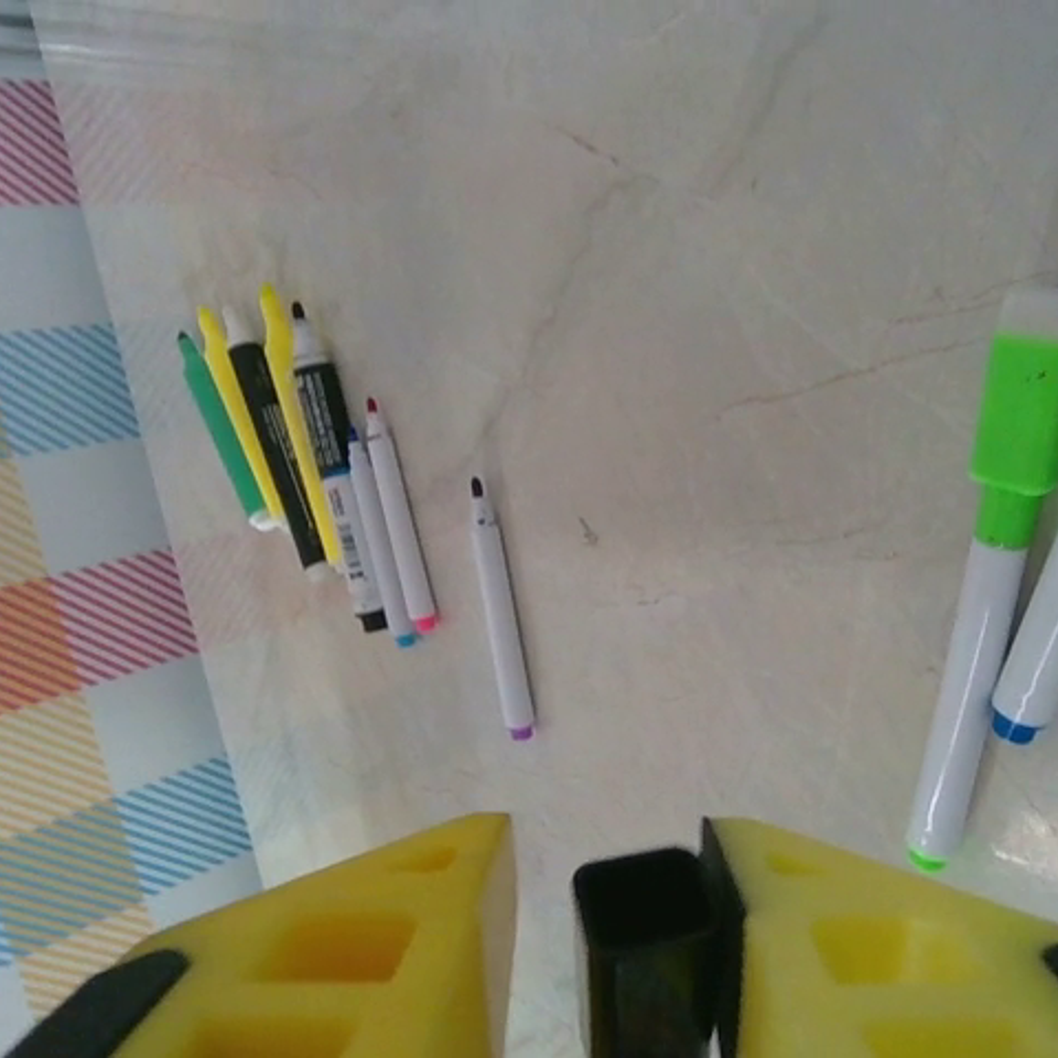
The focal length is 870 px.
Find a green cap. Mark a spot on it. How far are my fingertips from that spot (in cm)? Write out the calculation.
Where the fingertips would meet: pixel (609, 858), depth: about 9.3 cm
Green cap: pixel (1039, 358), depth: about 13.0 cm
Ahead = object depth - fingertip depth = 13.0 - 9.3 = 3.7 cm
Right of the fingertips: about 6.6 cm
Down from the fingertips: about -6.1 cm
Straight-line distance = sqrt(ahead^2 + right^2 + down^2) = sqrt(3.7^2 + 6.6^2 + (-6.1)^2) = 9.7 cm
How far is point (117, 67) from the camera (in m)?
0.454
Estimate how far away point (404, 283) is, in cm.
28.7
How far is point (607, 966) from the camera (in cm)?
7.6
